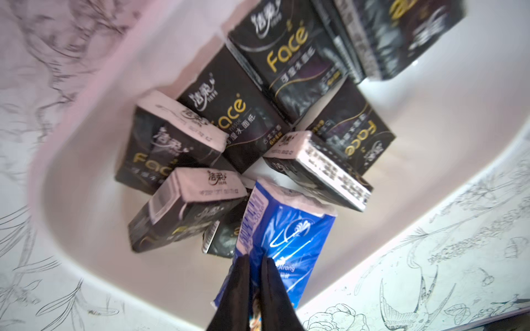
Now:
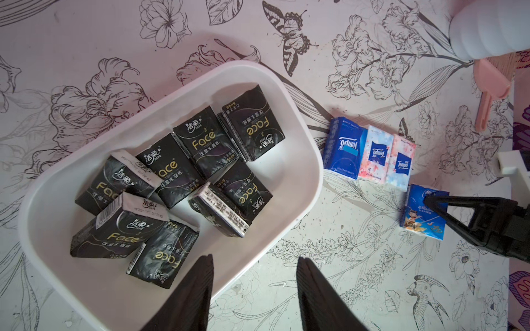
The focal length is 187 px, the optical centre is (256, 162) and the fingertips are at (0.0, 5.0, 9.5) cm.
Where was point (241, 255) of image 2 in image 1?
[359, 232]
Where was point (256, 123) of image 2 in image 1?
out of view
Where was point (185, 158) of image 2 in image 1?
[256, 89]
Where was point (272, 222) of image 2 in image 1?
[405, 183]
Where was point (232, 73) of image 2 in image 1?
out of view
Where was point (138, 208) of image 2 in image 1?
[204, 191]
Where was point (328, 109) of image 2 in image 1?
out of view
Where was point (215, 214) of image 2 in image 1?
[322, 183]
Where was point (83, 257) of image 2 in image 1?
[147, 250]
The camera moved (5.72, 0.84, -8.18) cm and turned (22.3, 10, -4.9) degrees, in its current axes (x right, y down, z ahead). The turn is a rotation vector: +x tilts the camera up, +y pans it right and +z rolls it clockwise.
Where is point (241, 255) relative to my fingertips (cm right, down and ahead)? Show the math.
In image 1: (359, 232)
Lens distortion: small
With the camera's turn undone = (359, 232) rotated by (-22.3, -10, 4.9) degrees = (330, 333)
Disparity in x = 330 - 241 = 89 px
Pixels from centre = 330 - 256 = 74 px
Depth = (focal length × move right - pixels from centre × move ahead) / disparity = (187 × 5.72 - 74 × (-8.18)) / 89 = (1069.64 - (-605.32)) / 89 = 1674.96 / 89 = 18.8 cm
Right of the camera ≈ -1.4 cm
Down from the camera ≈ 8.8 cm
From the fingertips = (right, down, depth) - fingertips = (-1.4, 8.8, 18.8) - (0.0, 5.0, 9.5) = (-1.4, 3.8, 9.3) cm
Would the fingertips close on that exact spot? no
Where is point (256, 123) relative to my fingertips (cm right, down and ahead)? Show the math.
In image 1: out of view, so can't triangulate
Estimated depth ≈ 19.5 cm
Right of the camera ≈ 0.0 cm
Down from the camera ≈ -3.8 cm
From the fingertips = (right, down, depth) - fingertips = (0.0, -3.8, 19.5) - (0.0, 5.0, 9.5) = (0.0, -8.8, 10.0) cm
Would the fingertips close on that exact spot? no
